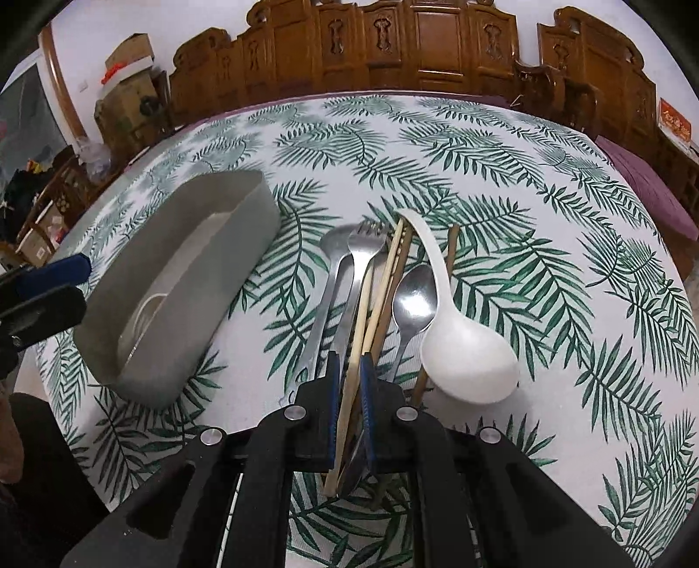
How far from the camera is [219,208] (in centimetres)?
26.3

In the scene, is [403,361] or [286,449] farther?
[403,361]

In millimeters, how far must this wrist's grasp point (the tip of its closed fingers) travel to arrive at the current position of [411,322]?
52

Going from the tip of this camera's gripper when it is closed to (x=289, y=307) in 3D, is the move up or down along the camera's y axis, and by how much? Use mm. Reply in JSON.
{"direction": "up", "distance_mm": 28}

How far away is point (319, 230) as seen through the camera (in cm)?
22.7

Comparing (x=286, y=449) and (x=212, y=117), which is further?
(x=212, y=117)

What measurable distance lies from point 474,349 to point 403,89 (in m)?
1.211

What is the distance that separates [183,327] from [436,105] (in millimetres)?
560

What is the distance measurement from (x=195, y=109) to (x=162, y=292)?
1.813 metres

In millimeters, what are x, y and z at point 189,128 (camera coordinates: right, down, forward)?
(-989, -1039, 1223)

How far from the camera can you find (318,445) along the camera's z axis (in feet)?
0.227

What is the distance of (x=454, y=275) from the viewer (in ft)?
0.589

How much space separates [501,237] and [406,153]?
0.170m

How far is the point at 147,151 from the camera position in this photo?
3.647 feet

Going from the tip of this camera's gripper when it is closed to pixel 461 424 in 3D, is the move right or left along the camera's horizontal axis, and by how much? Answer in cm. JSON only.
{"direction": "right", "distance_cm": 6.0}

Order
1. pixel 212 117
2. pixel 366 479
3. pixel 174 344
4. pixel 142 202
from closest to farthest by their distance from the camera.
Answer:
pixel 366 479
pixel 174 344
pixel 142 202
pixel 212 117

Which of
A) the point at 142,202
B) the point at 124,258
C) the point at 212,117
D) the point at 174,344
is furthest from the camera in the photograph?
the point at 212,117

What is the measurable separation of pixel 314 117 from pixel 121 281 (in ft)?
1.447

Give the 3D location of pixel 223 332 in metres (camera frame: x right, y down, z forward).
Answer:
(-0.090, 0.027, 0.180)

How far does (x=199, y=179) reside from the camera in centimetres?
23.4

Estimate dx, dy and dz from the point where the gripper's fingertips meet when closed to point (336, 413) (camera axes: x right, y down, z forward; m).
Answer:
(-0.005, 0.002, -0.047)

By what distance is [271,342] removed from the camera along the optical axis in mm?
170

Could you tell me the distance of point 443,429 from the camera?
0.071 meters

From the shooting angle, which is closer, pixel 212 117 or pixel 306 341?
pixel 306 341

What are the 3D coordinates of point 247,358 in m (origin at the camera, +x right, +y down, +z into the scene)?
(-0.066, 0.042, 0.165)

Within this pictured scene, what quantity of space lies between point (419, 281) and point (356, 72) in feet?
4.088

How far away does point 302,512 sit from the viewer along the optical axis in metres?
0.106
